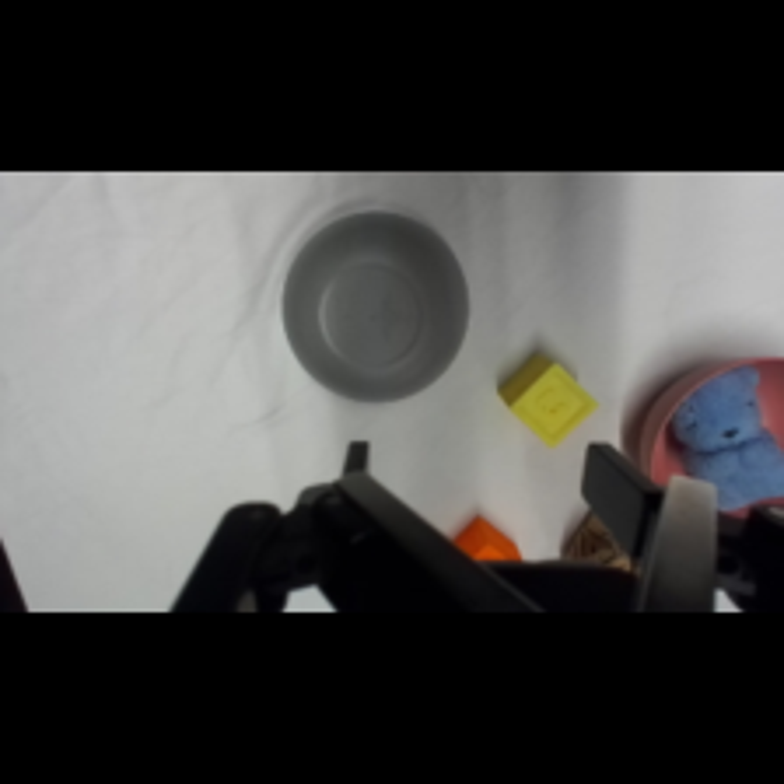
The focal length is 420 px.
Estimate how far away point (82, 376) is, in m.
0.421
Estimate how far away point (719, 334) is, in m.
0.399
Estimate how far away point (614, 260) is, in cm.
38.6
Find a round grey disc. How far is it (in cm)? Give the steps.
Location: (376, 302)
Edges: (376, 215), (376, 400)
Apparent span = 400 - 215 = 185 px
Actual span ≈ 16.2 cm
Depth = focal length × actual span / apparent span = 420 × 16.2 / 185 = 36.8 cm
